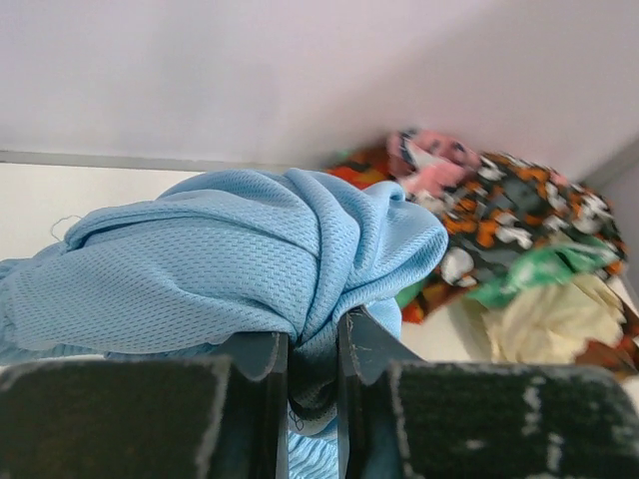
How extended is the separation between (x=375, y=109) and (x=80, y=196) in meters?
0.455

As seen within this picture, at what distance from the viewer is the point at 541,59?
0.550 m

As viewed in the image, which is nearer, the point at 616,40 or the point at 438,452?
the point at 438,452

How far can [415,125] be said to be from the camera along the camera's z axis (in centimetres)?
64.1

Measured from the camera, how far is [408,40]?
493 mm

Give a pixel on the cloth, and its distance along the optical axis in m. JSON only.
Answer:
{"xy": [230, 259], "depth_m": 0.095}

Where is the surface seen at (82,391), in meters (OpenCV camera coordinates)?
(-0.020, 0.013, 0.033)

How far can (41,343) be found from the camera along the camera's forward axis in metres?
0.100

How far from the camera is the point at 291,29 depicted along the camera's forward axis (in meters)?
0.459

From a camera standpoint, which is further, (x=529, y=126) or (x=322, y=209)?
(x=529, y=126)

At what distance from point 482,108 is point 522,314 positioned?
1.091ft

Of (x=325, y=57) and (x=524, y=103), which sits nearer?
(x=325, y=57)

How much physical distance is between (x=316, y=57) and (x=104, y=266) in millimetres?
469

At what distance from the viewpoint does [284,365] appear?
75 mm

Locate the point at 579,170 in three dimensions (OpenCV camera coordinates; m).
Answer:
(0.561, -0.159, 0.844)

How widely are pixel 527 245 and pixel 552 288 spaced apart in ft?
0.343

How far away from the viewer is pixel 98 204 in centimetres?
56.1

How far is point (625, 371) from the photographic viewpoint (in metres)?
0.501
